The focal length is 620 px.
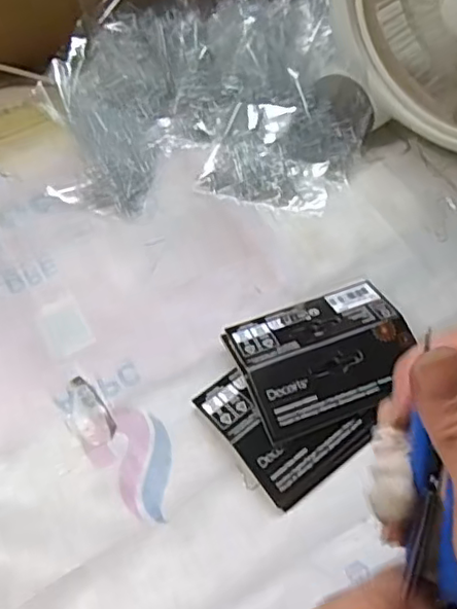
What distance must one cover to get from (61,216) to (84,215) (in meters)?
0.02

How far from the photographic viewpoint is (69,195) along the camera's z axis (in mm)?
446

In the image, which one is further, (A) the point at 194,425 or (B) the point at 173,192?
(B) the point at 173,192

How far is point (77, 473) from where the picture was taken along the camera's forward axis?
0.36 metres

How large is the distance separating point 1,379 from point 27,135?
0.21m

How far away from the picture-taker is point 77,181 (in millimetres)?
452

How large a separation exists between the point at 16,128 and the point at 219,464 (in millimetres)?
318

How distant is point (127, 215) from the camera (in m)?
0.44

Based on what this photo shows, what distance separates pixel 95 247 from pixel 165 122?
126mm

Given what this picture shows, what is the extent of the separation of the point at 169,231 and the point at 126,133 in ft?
0.31

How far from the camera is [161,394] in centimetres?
38.1

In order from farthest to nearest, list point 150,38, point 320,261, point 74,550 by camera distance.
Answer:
point 150,38, point 320,261, point 74,550

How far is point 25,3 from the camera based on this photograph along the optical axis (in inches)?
18.33

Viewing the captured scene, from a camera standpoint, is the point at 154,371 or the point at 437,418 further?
the point at 154,371

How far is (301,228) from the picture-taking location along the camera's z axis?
43.5cm

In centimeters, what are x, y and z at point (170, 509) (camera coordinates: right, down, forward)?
(-3.2, 11.2, 34.6)

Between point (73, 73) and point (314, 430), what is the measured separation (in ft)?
1.09

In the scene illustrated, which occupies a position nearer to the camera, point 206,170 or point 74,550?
point 74,550

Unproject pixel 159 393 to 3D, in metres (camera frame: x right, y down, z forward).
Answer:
(-0.043, 0.054, 0.381)

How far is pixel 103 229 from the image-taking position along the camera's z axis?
0.44 m

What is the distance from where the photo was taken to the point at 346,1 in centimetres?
41.4

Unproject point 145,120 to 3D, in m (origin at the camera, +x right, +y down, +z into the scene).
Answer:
(-0.066, -0.145, 0.482)

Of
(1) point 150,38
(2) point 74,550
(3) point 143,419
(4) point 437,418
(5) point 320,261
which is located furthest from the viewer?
(1) point 150,38
